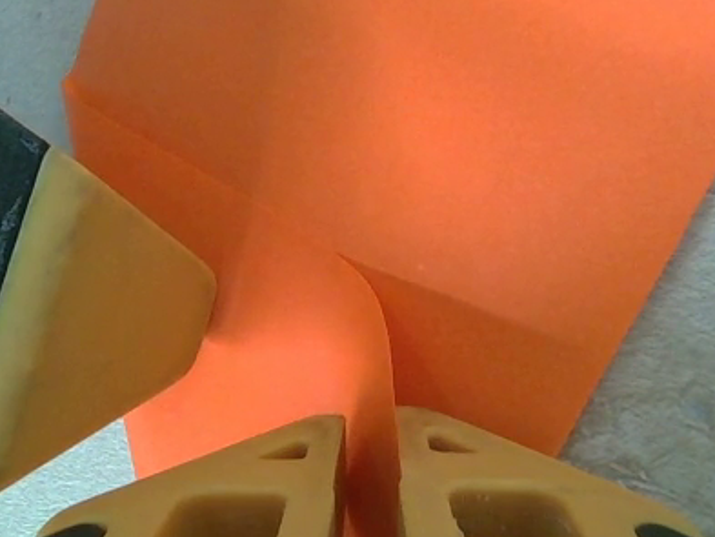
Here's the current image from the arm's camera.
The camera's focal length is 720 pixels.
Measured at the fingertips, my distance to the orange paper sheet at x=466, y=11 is 5.7 cm.
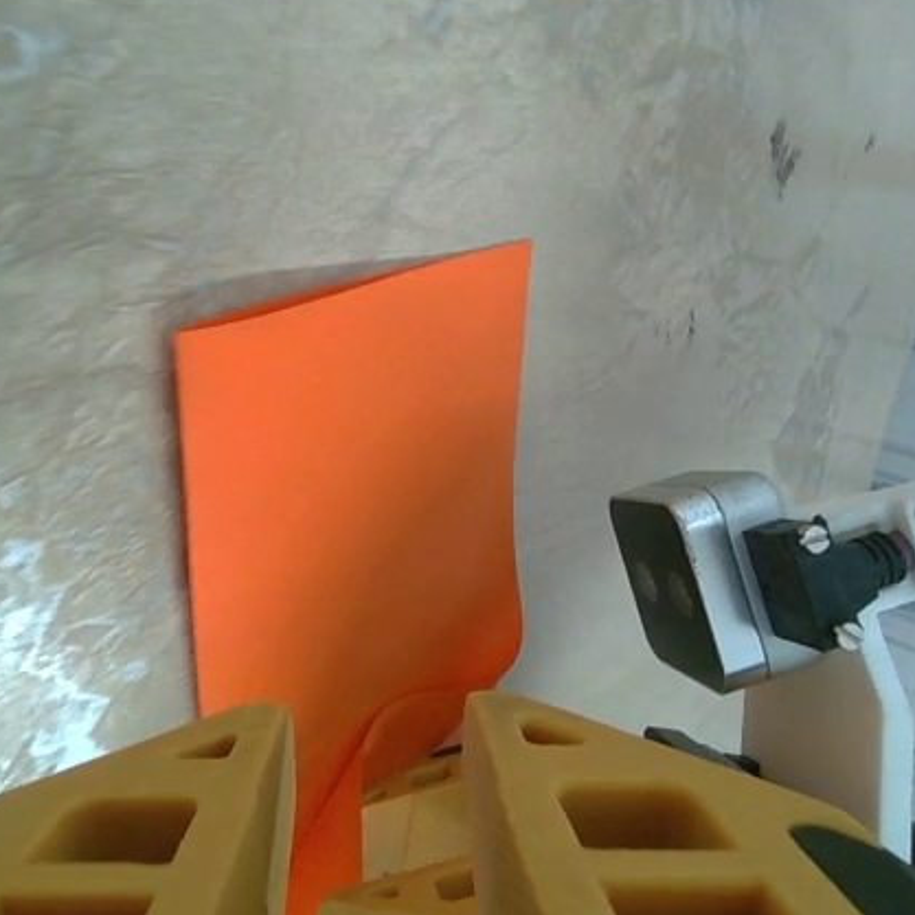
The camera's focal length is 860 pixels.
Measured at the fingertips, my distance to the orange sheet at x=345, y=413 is 7.6 cm.
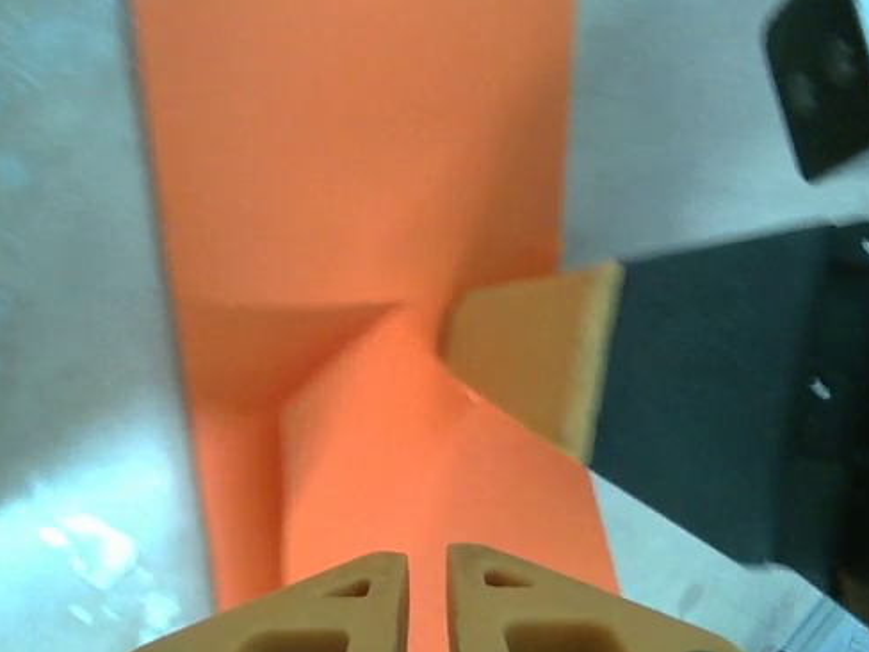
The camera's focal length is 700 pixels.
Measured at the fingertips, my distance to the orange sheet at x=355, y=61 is 8.2 cm.
